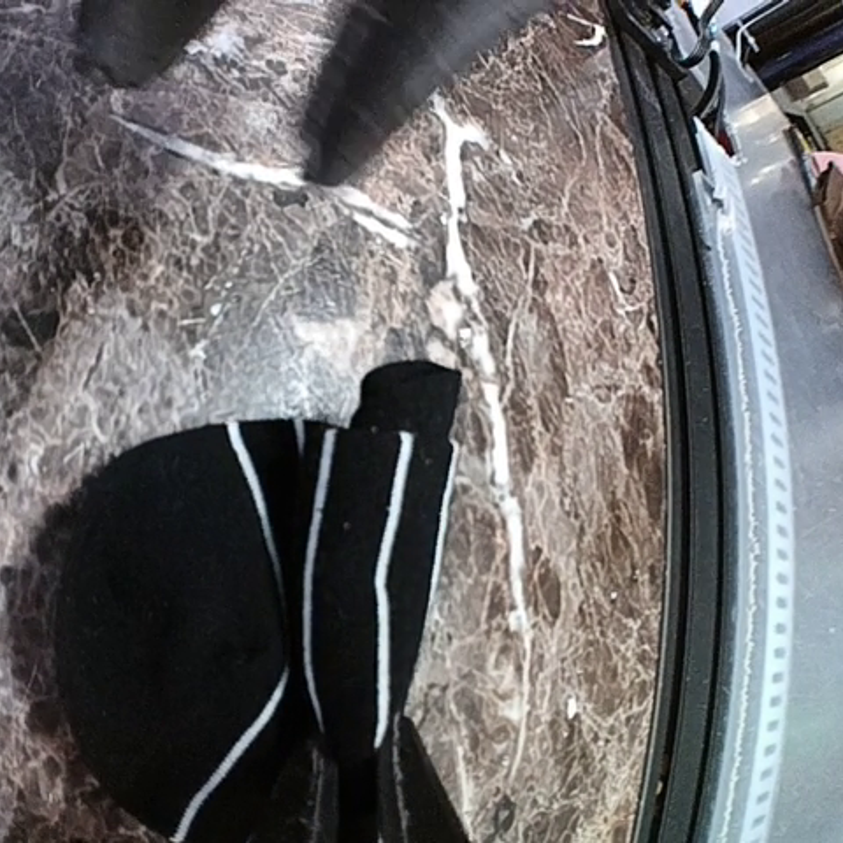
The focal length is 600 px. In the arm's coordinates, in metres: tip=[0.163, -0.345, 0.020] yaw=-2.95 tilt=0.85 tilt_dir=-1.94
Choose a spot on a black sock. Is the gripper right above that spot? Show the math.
Black sock: at (236, 598)
Where the gripper would land: (323, 725)
Error right in the image ≈ -0.021 m
Error up in the image ≈ 0.024 m
Image right, in the arm's axes = (cos(yaw), sin(yaw)) = (cos(-2.95), sin(-2.95)) = (-0.982, -0.190)
Image up, in the arm's axes = (-sin(yaw), cos(yaw)) = (0.190, -0.982)
Move = error right · image right + error up · image up = -0.021 · (-0.982, -0.190) + 0.024 · (0.190, -0.982) = (0.025, -0.020) m
New position = tip + move = (0.163, -0.345) + (0.025, -0.020) = (0.188, -0.365) m
Length of the move = √(0.025² + (-0.020)²) = 0.032 m
Lined up (within 0.02 m)? 0.032 ≥ 0.02, so no
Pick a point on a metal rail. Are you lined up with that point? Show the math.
Metal rail: at (736, 439)
Where the gripper would land: (323, 725)
Error right in the image ≈ 0.192 m
Error up in the image ≈ 0.074 m
Image right, in the arm's axes = (cos(yaw), sin(yaw)) = (cos(-2.95), sin(-2.95)) = (-0.982, -0.190)
Image up, in the arm's axes = (-sin(yaw), cos(yaw)) = (0.190, -0.982)
Move = error right · image right + error up · image up = 0.192 · (-0.982, -0.190) + 0.074 · (0.190, -0.982) = (-0.174, -0.109) m
New position = tip + move = (0.163, -0.345) + (-0.174, -0.109) = (-0.011, -0.454) m
Length of the move = √((-0.174)² + (-0.109)²) = 0.205 m
Lined up (within 0.02 m)? 0.205 ≥ 0.02, so no
